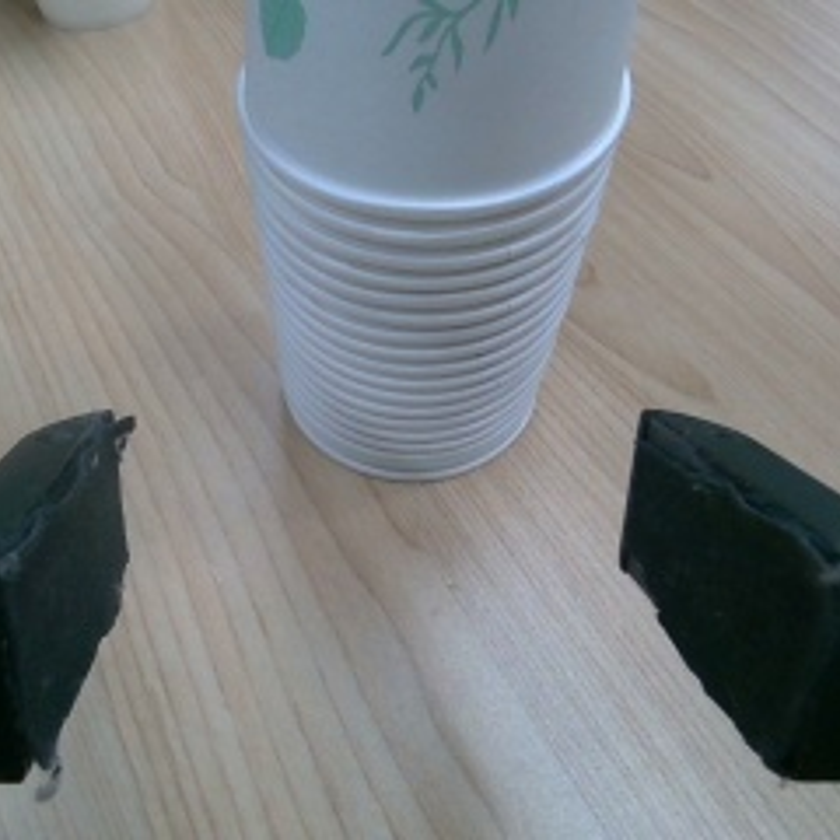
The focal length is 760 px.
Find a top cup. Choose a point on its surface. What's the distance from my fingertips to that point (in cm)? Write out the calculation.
Where the fingertips would meet: at (373, 463), depth ≈ 11.2 cm
Top cup: at (432, 99), depth ≈ 11.0 cm
Ahead = object depth − fingertip depth = 11.0 − 11.2 = -0.2 cm
Right of the fingertips ≈ 0.8 cm
Down from the fingertips ≈ -5.3 cm
Total distance = √(ahead² + right² + down²) = √((-0.2)² + 0.8² + (-5.3)²) = 5.4 cm
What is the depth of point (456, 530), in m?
0.195
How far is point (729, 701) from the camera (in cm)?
8.0
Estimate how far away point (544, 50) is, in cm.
10.6
